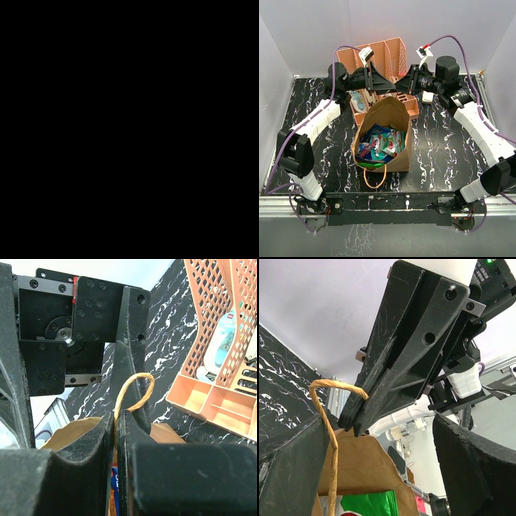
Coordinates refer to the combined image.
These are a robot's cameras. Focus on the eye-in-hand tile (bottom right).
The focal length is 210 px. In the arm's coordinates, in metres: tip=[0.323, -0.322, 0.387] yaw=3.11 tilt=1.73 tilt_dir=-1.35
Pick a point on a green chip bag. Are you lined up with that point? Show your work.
Green chip bag: at (371, 502)
Going straight down, the gripper lands at: (380, 415)
Gap right in the image ≈ 0.185 m (as if seen from straight overhead; perspective puts the point's pixel left of the landing spot)
Gap up in the image ≈ 0.062 m (as if seen from straight overhead; perspective puts the point's pixel below the landing spot)
Image right, in the arm's axes = (cos(yaw), sin(yaw)) = (cos(3.11), sin(3.11)) = (-1.000, 0.032)
Image up, in the arm's axes = (-sin(yaw), cos(yaw)) = (-0.032, -1.000)
Move = gap right × image right + gap up × image up = 0.185 × (-1.000, 0.032) + 0.062 × (-0.032, -1.000) = (-0.187, -0.056) m
Target = tip + move = (0.323, -0.322) + (-0.187, -0.056) = (0.136, -0.378) m
Distance to move = √((-0.187)² + (-0.056)²) = 0.195 m
Lined up (within 0.02 m)? 0.195 ≥ 0.02, so no
